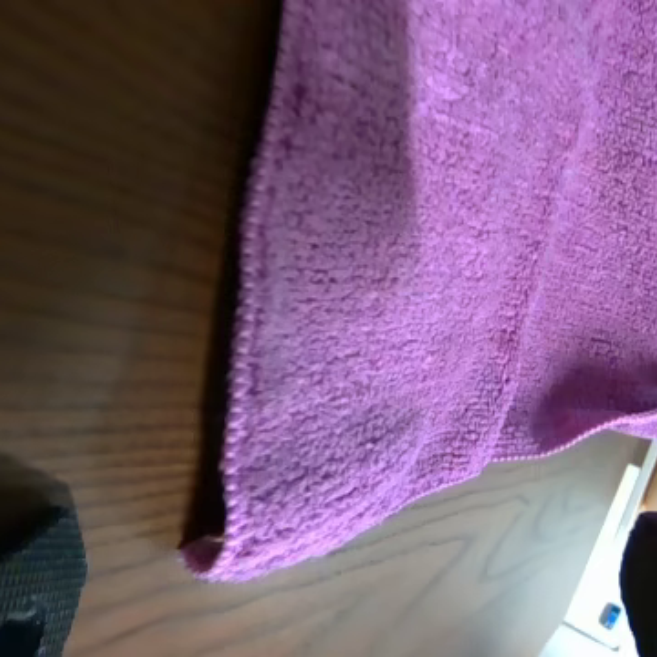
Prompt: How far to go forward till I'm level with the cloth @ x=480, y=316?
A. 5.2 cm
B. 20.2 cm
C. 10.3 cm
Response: C.

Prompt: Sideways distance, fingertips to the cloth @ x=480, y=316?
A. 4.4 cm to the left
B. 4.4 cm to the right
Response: B.

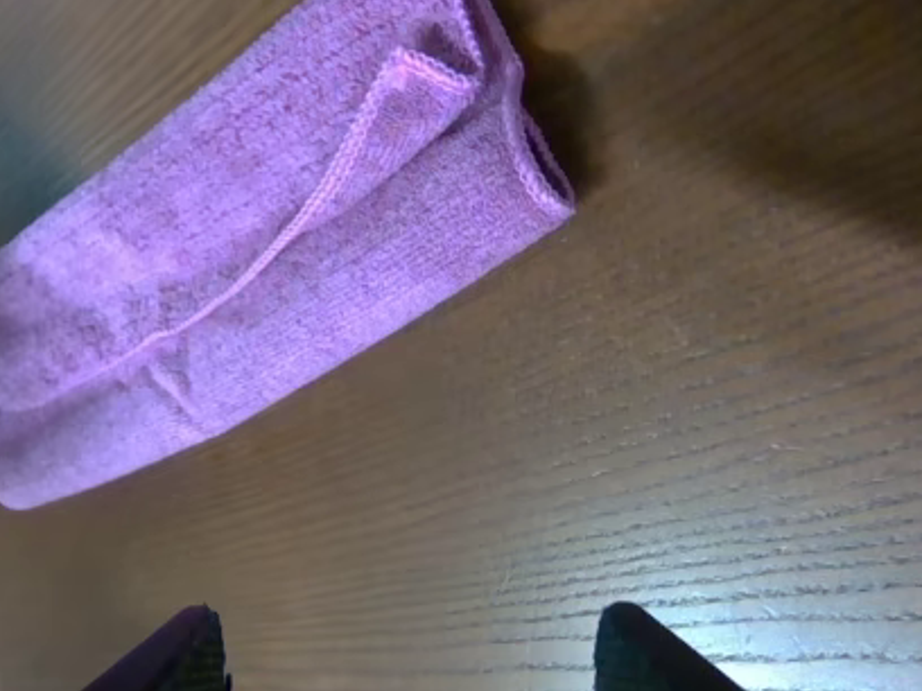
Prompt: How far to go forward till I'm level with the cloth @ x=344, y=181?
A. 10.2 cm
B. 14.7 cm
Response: B.

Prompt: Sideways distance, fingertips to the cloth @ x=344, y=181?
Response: 1.7 cm to the left

